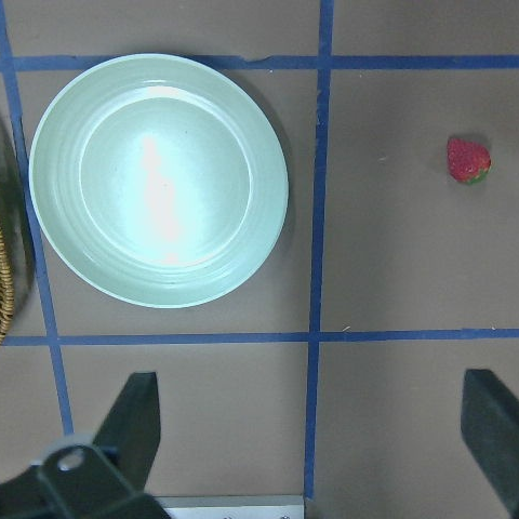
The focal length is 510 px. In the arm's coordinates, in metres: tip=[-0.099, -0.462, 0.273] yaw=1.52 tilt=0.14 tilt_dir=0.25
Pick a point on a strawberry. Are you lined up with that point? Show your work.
Strawberry: at (467, 157)
Going straight down, the gripper lands at: (280, 198)
Gap right in the image ≈ 0.144 m
Gap up in the image ≈ 0.029 m
Image right, in the arm's axes = (cos(yaw), sin(yaw)) = (cos(1.52), sin(1.52)) = (0.051, 0.999)
Image up, in the arm's axes = (-sin(yaw), cos(yaw)) = (-0.999, 0.051)
Move = gap right · image right + gap up · image up = 0.144 · (0.051, 0.999) + 0.029 · (-0.999, 0.051) = (-0.022, 0.145) m
Target = tip + move = (-0.099, -0.462) + (-0.022, 0.145) = (-0.121, -0.317) m
Length of the move = √((-0.022)² + 0.145²) = 0.147 m
Lined up (within 0.02 m)? 0.147 ≥ 0.02, so no
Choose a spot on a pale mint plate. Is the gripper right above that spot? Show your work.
Pale mint plate: at (160, 186)
Going straight down, the gripper lands at: (280, 198)
Gap right in the image ≈ -0.097 m
Gap up in the image ≈ 0.009 m
Image right, in the arm's axes = (cos(yaw), sin(yaw)) = (cos(1.52), sin(1.52)) = (0.051, 0.999)
Image up, in the arm's axes = (-sin(yaw), cos(yaw)) = (-0.999, 0.051)
Move = gap right · image right + gap up · image up = -0.097 · (0.051, 0.999) + 0.009 · (-0.999, 0.051) = (-0.014, -0.096) m
Target = tip + move = (-0.099, -0.462) + (-0.014, -0.096) = (-0.113, -0.558) m
Length of the move = √((-0.014)² + (-0.096)²) = 0.097 m
Lined up (within 0.02 m)? 0.097 ≥ 0.02, so no
